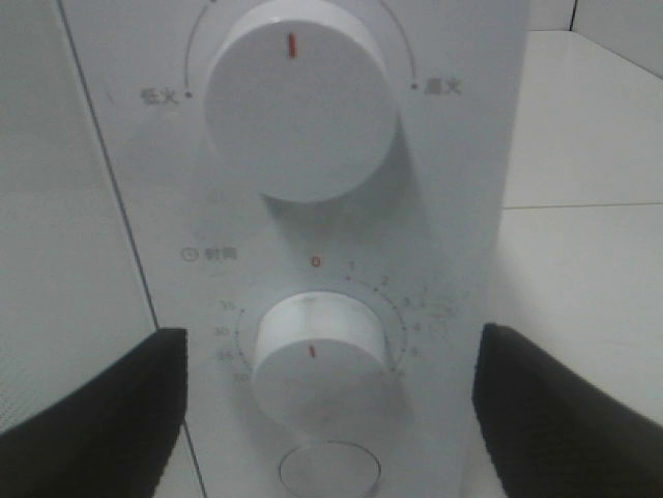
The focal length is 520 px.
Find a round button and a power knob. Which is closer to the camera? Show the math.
Round button: at (329, 472), depth: about 18.3 cm
Power knob: at (301, 104), depth: about 9.6 cm
Depths: 9.6 < 18.3
Closer to the camera: power knob
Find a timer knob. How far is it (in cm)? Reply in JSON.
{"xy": [316, 348], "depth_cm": 12.9}
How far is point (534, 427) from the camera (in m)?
0.093
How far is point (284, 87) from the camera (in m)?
0.094
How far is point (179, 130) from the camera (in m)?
0.116
